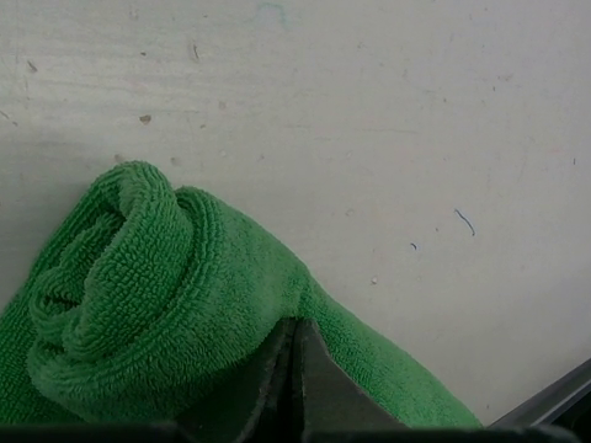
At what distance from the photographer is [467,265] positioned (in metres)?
0.27

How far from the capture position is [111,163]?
15.3 cm

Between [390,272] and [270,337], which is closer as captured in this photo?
[270,337]

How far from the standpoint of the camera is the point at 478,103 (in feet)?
0.86

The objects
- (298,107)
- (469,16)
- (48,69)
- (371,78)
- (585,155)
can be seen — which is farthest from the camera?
(585,155)

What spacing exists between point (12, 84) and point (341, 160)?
4.74 inches

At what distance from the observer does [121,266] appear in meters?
0.11

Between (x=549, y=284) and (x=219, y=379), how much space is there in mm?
286

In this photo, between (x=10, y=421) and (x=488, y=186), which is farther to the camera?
(x=488, y=186)

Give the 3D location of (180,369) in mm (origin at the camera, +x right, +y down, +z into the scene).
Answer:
(-27, 35, 113)

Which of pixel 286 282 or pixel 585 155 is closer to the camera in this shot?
pixel 286 282

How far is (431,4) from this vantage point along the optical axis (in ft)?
0.77

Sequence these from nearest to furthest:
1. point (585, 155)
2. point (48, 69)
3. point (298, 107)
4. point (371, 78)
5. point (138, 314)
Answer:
point (138, 314) < point (48, 69) < point (298, 107) < point (371, 78) < point (585, 155)

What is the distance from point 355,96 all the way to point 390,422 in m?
0.16

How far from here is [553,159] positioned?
316 millimetres

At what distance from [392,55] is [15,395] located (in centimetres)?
19.4

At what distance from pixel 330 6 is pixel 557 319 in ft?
0.90

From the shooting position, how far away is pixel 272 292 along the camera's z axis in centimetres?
13.8

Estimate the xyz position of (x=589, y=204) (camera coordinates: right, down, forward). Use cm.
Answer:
(22.5, -1.3, 35.4)

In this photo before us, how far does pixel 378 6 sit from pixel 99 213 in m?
0.15

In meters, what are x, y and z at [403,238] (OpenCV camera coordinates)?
(0.053, 0.008, 0.232)

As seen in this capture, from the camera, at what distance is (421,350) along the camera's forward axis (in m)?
0.25

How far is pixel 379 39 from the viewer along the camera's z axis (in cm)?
21.6
